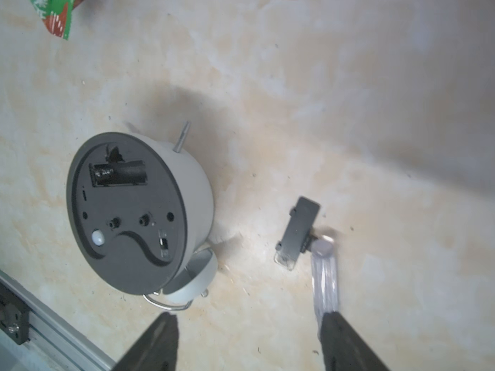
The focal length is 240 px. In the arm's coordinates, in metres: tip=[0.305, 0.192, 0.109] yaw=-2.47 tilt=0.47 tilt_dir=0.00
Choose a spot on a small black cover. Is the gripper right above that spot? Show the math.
Small black cover: pixel (299, 233)
Going straight down, the gripper lands at: (297, 228)
Gap right in the picture: about 0.002 m
Gap up in the picture: about -0.003 m
Picture right, in the arm's axes = (cos(yaw), sin(yaw)) = (cos(-2.47), sin(-2.47)) = (-0.783, -0.622)
Picture up, in the arm's axes = (-sin(yaw), cos(yaw)) = (0.622, -0.783)
Move = gap right * picture right + gap up * picture up = 0.002 * (-0.783, -0.622) + (-0.003) * (0.622, -0.783) = (-0.003, 0.001) m
Target = tip + move = (0.305, 0.192) + (-0.003, 0.001) = (0.302, 0.193) m
Distance to move = sqrt((-0.003)^2 + 0.001^2) = 0.003 m
Lined up (within 0.02 m)? 0.003 < 0.02, so yes
